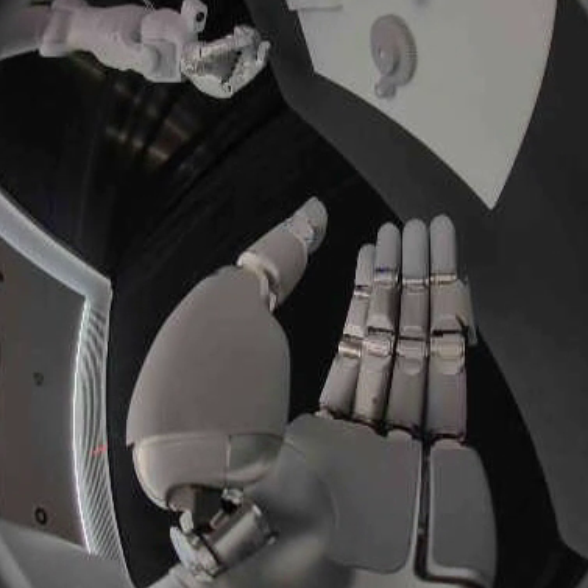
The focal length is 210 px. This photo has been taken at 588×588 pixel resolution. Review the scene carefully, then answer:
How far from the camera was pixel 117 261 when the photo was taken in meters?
1.40

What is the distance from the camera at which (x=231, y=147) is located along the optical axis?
1217mm

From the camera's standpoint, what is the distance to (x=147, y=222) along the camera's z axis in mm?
1322

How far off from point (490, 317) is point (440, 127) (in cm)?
22.0

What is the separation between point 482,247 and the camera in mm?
185

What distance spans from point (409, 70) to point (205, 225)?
110.5cm

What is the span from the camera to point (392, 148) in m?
0.26

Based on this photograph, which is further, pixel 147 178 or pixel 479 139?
pixel 147 178

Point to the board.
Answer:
(460,77)

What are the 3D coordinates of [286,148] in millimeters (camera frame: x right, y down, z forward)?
(-48, -614, 1034)

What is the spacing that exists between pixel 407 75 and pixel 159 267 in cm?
134.4

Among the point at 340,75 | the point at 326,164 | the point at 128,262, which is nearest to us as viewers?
the point at 340,75

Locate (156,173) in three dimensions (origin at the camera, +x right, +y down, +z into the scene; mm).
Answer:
(-909, -627, 1163)

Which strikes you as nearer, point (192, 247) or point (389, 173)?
point (389, 173)

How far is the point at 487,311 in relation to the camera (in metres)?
0.22

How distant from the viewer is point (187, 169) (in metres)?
1.22

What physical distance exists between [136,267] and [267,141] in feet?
3.63

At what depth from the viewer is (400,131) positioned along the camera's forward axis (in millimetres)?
223
